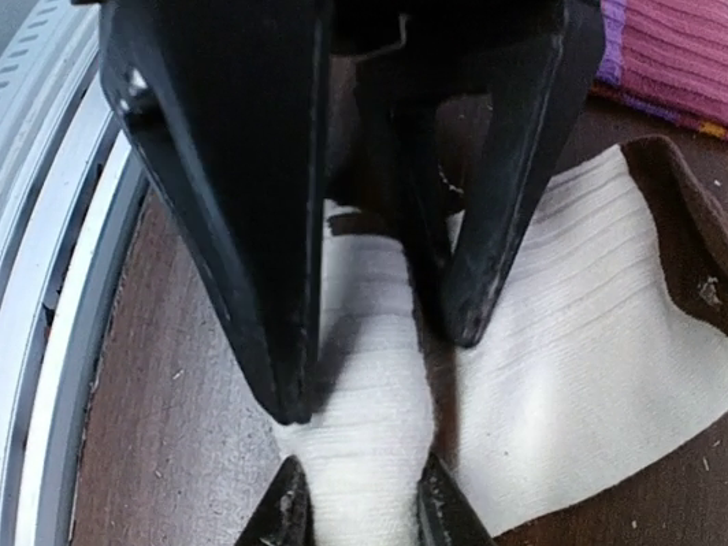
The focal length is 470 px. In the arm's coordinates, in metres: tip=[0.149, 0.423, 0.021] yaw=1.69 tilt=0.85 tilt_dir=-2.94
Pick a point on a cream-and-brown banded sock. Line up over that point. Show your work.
Cream-and-brown banded sock: at (631, 329)
Spot straight below the gripper: (364, 477)
Gap right in the image ≈ 0.067 m
Gap up in the image ≈ 0.029 m
Image right, in the arm's axes = (cos(yaw), sin(yaw)) = (cos(1.69), sin(1.69)) = (-0.119, 0.993)
Image up, in the arm's axes = (-sin(yaw), cos(yaw)) = (-0.993, -0.119)
Move = gap right * image right + gap up * image up = 0.067 * (-0.119, 0.993) + 0.029 * (-0.993, -0.119) = (-0.037, 0.063) m
New position = tip + move = (0.149, 0.423) + (-0.037, 0.063) = (0.112, 0.486) m
Length of the move = sqrt((-0.037)^2 + 0.063^2) = 0.073 m
Lined up before moving (within 0.02 m)? 0.073 >= 0.02, so no
